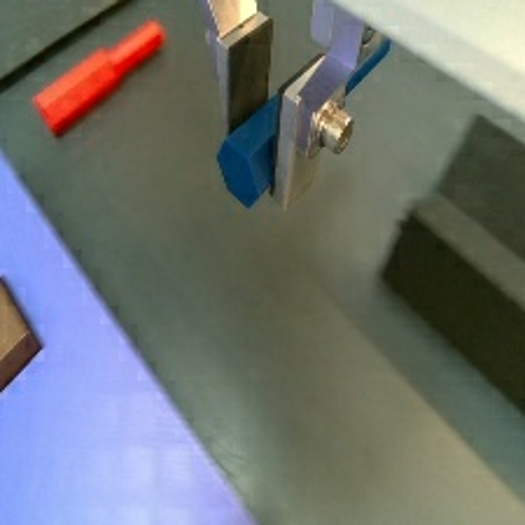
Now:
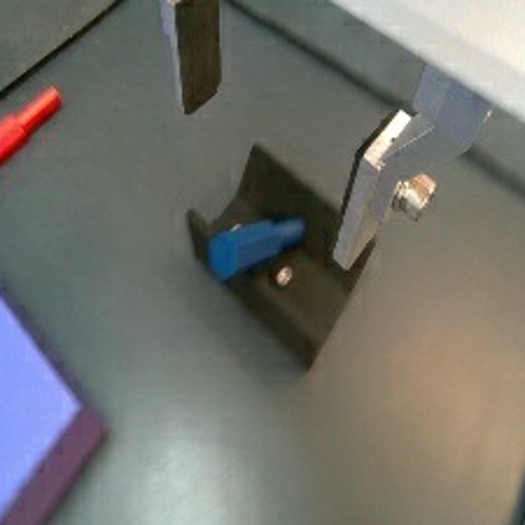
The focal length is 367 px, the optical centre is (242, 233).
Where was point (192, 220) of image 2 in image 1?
[418, 216]
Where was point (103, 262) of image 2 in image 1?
[238, 267]
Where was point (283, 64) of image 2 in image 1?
hidden
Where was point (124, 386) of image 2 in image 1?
[291, 477]
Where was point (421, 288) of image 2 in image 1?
out of view
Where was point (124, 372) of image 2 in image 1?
[288, 452]
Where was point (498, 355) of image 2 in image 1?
out of view
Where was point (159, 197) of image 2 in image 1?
[311, 180]
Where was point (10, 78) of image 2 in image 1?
[95, 8]
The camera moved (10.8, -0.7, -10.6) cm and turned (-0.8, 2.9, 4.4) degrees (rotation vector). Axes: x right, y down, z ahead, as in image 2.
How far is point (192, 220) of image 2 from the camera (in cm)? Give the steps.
In image 1: (418, 216)
Lens distortion: small
With the camera's turn undone = (418, 216) rotated by (0.8, -2.9, -4.4) degrees = (394, 199)
Disparity in x = 394 - 192 = 202 px
Pixels from centre = 394 - 242 = 152 px
Depth = (focal length · move right - pixels from centre · move ahead) / disparity = (367 · 10.8 - 152 · (-10.6)) / 202 = (3963.6 - (-1611.2)) / 202 = 5574.8 / 202 = 27.6 cm
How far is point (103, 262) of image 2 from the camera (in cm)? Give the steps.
In image 1: (238, 267)
Lens distortion: small, but non-square pixels can throw off triangulation
Estimated depth ≈ 31.7 cm
